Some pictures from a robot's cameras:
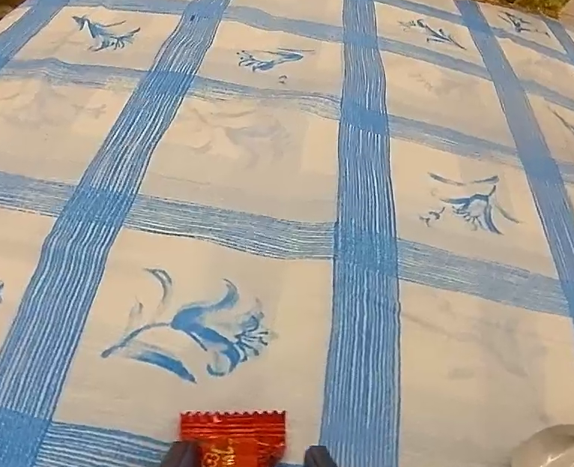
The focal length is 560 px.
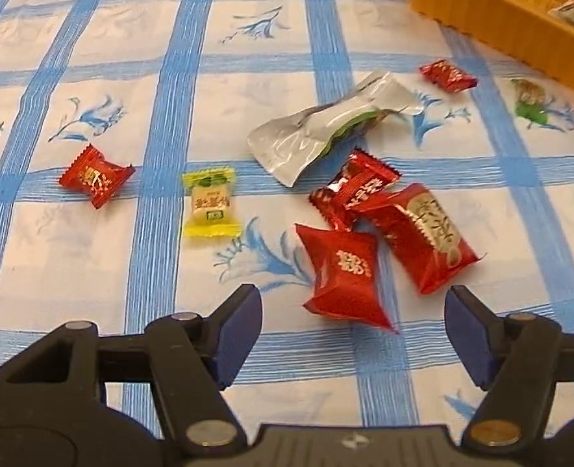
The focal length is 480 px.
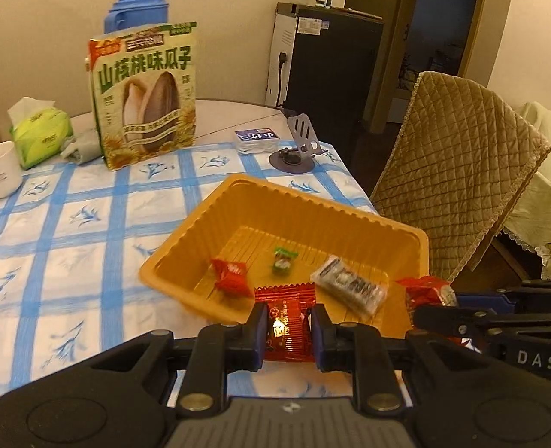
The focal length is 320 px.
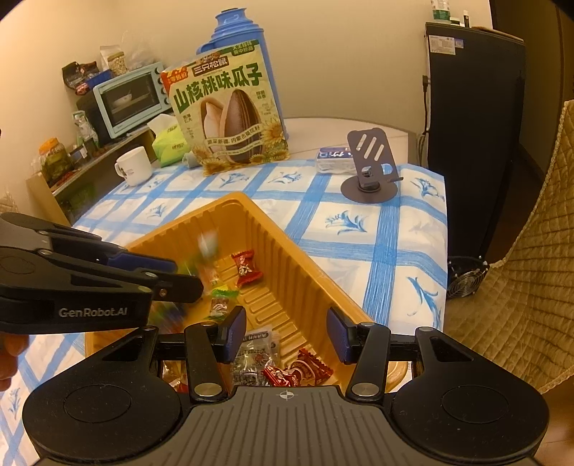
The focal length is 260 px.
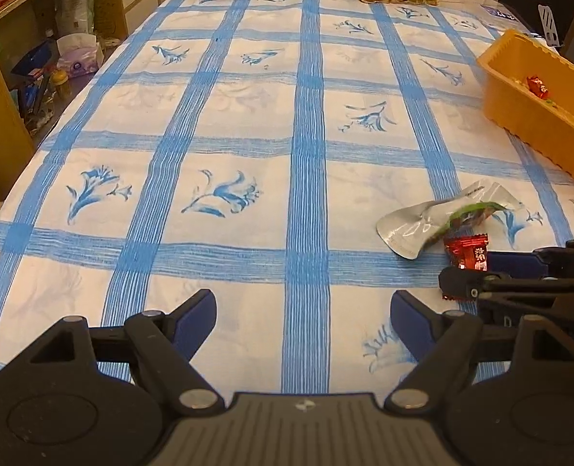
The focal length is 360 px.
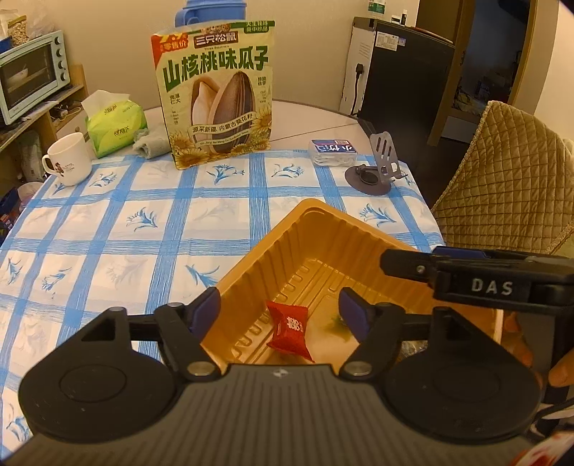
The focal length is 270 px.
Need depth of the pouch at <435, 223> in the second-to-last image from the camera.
24.5 centimetres
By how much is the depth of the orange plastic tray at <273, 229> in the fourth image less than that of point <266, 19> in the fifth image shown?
20.7 centimetres
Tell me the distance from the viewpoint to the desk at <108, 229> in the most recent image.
34.4 centimetres
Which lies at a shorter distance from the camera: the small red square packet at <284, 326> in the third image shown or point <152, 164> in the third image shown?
the small red square packet at <284, 326> in the third image shown
